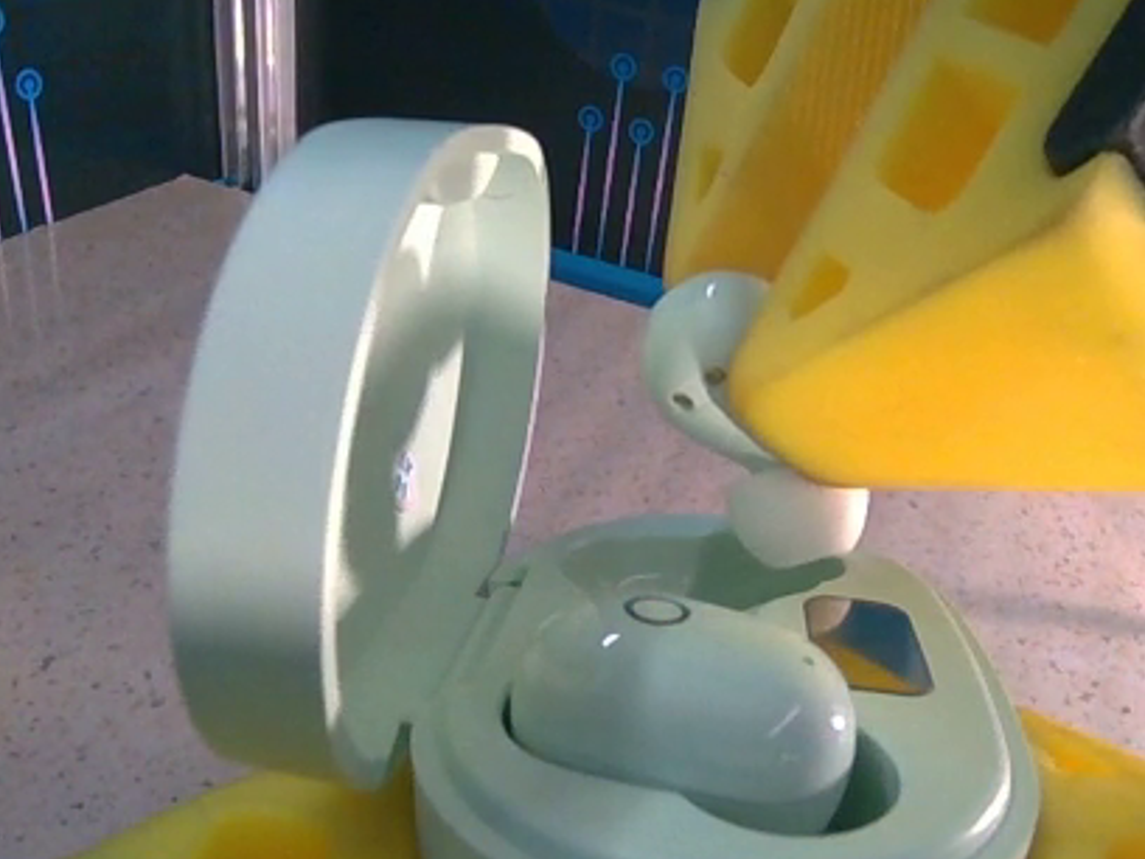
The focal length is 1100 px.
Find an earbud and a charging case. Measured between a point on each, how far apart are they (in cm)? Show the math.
Earbud: pixel (691, 700), depth ≈ 6.1 cm
Charging case: pixel (366, 240), depth ≈ 5.3 cm
Gap in the image plane ≈ 2.9 cm
Depth gap = 6.1 − 5.3 = 0.8 cm
Straight-line distance = √(gap in the image plane² + depth gap²) = √(2.9² + 0.8²) = 3.0 cm
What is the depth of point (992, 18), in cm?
7.6
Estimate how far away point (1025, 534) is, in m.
0.538
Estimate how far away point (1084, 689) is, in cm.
44.5
